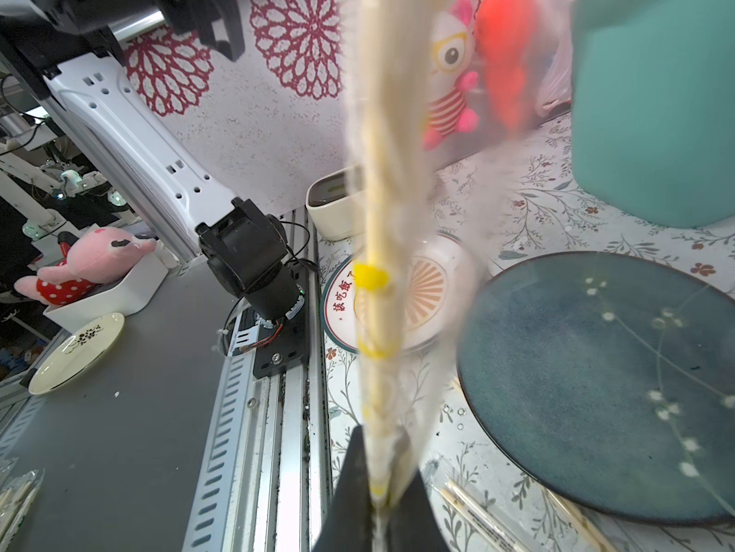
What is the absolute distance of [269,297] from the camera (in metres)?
0.394

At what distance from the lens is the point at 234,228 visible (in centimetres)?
34.1

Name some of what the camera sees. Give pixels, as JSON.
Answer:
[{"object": "clear glossy plastic sleeve", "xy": [420, 406]}, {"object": "chopsticks", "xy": [384, 192]}]

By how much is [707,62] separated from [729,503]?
28.2 centimetres

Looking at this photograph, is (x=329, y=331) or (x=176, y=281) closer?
(x=329, y=331)

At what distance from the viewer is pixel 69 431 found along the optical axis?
17.16 inches

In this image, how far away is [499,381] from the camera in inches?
10.17

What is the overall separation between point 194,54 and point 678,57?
0.642 meters

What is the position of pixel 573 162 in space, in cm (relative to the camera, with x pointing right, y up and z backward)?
(27.8, 14.3, -40.0)

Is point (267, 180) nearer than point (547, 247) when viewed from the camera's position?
No

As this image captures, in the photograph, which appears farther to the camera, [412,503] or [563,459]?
[563,459]

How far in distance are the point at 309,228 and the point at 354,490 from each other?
0.565 metres

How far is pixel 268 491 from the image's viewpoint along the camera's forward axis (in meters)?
0.282

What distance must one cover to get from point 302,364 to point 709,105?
0.444 metres

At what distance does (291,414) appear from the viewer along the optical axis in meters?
0.329

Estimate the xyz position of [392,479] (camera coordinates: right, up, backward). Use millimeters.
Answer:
(6, -44, -72)

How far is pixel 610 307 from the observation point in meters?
0.272

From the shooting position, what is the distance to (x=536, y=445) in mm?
216
